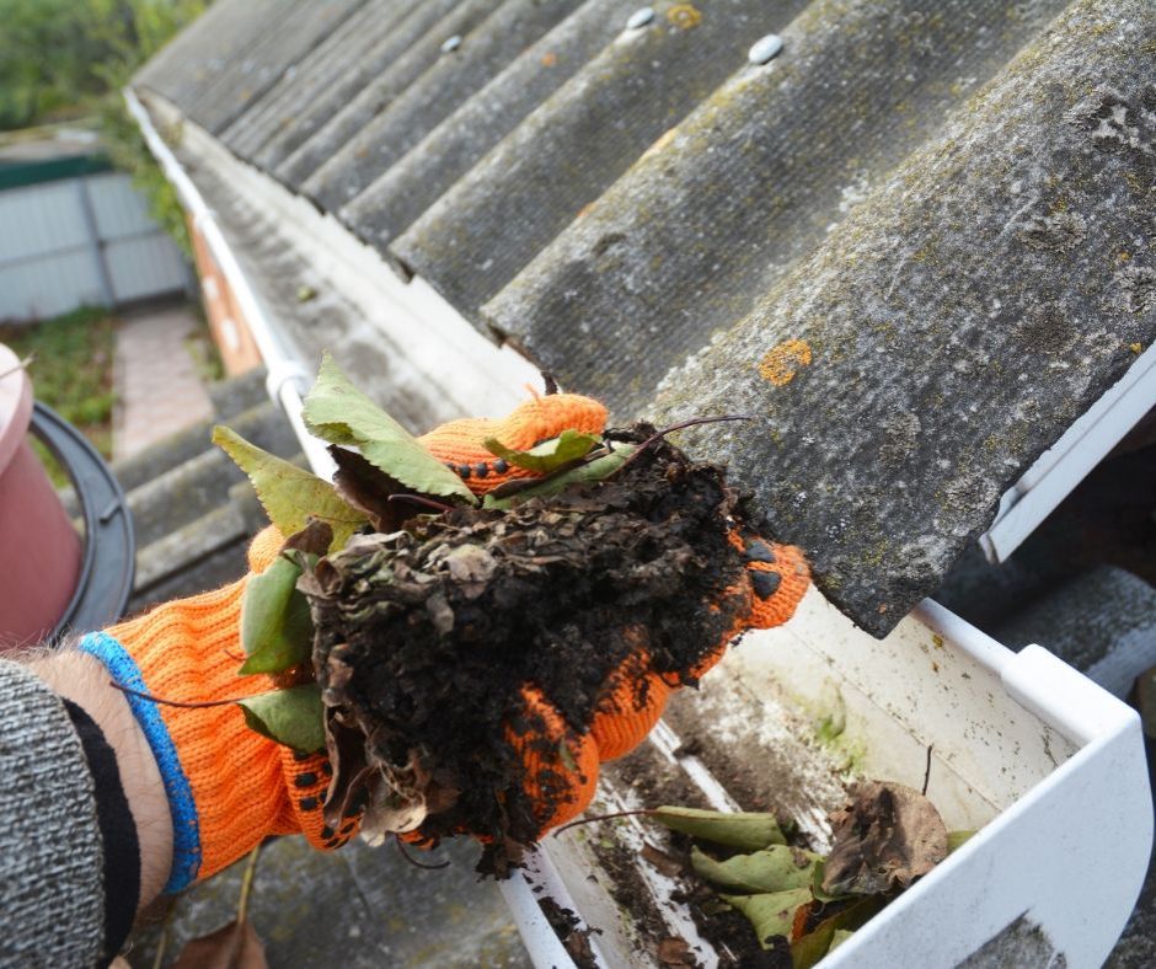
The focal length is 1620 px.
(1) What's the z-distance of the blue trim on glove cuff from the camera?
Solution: ~52.0 centimeters
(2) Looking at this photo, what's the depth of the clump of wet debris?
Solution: ~49.0 centimeters
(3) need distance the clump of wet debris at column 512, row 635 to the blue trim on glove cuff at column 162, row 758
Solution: ~12.5 centimeters
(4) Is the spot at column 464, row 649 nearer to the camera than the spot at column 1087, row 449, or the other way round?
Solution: the spot at column 464, row 649
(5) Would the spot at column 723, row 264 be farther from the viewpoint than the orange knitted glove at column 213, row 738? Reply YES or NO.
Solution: YES
